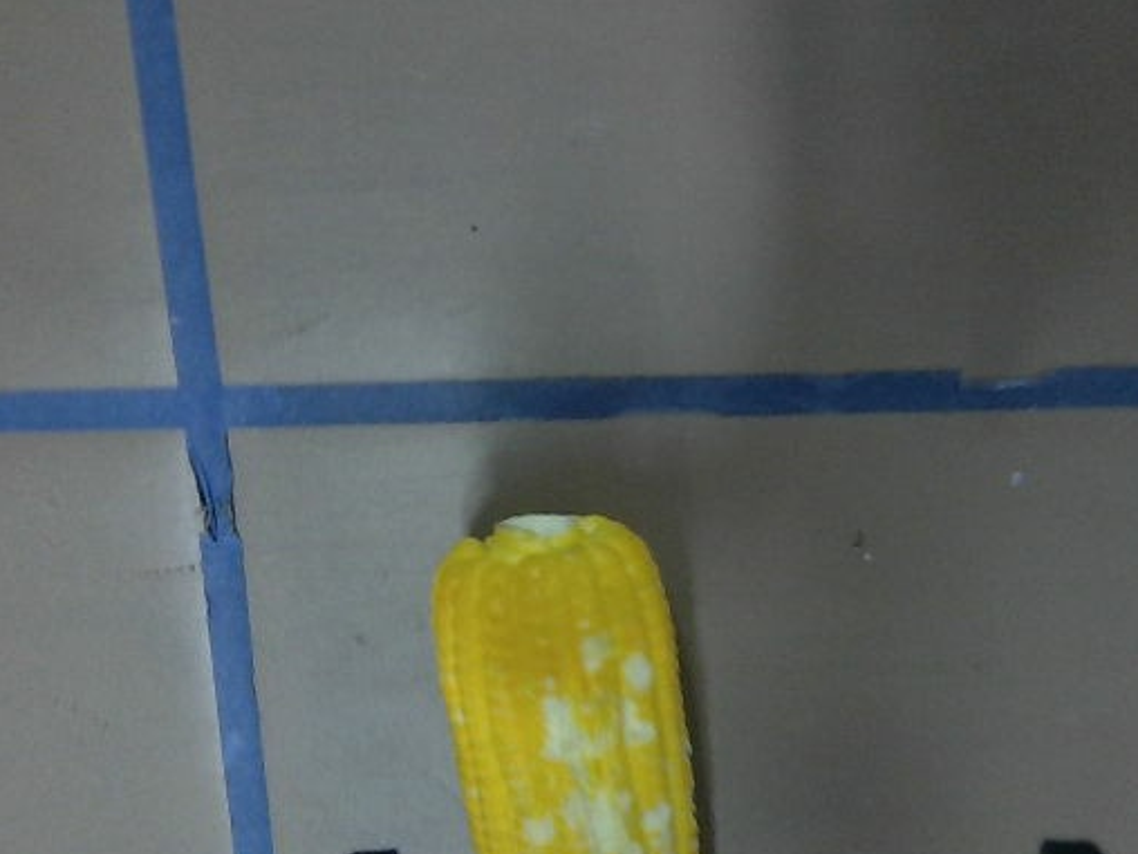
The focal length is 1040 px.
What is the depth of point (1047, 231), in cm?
22.5
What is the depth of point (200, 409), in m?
0.231
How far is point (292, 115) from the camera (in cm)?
21.7
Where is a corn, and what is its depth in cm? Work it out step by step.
Pixel: (552, 617)
Edges: (464, 792), (689, 763)
Size in pixels = √((689 - 464)² + (792 - 763)²) = 227 px
True size ≈ 4.9 cm
Distance from the camera = focal length × true size / size in pixels = 1040 × 4.9 / 227 = 22.4 cm
